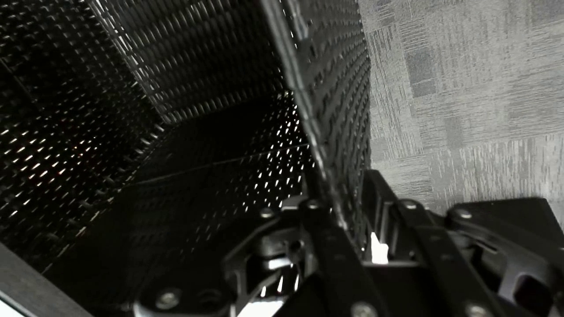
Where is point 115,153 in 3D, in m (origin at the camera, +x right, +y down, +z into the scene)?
(-0.203, -0.007, 0.390)

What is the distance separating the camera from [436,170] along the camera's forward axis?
1.584m

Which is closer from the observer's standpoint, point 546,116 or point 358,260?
point 358,260

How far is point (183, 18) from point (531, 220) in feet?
5.535

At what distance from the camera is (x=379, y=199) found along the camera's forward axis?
14.8cm

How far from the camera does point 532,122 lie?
1319 mm

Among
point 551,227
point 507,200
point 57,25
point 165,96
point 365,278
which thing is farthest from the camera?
point 507,200

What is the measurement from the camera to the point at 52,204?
0.316 meters

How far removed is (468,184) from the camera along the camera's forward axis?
1585 mm

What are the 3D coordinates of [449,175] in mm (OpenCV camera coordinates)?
(809, 75, 1582)

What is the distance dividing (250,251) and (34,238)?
291 millimetres

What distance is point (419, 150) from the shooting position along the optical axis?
5.057 ft

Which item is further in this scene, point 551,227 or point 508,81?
point 551,227

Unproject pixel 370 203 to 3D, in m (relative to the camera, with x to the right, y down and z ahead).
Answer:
(0.044, 0.022, 0.165)

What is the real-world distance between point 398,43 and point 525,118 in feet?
1.990

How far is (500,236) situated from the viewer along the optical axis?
0.352 feet

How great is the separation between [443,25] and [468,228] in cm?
131.5

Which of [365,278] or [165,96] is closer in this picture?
[365,278]

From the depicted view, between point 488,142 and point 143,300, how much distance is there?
1.645 metres

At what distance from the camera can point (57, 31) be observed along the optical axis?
35.5 cm

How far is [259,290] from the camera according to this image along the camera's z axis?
0.384ft

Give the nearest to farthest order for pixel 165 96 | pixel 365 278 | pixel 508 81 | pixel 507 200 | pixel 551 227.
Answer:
pixel 365 278, pixel 165 96, pixel 508 81, pixel 551 227, pixel 507 200

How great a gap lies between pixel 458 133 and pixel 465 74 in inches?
10.97
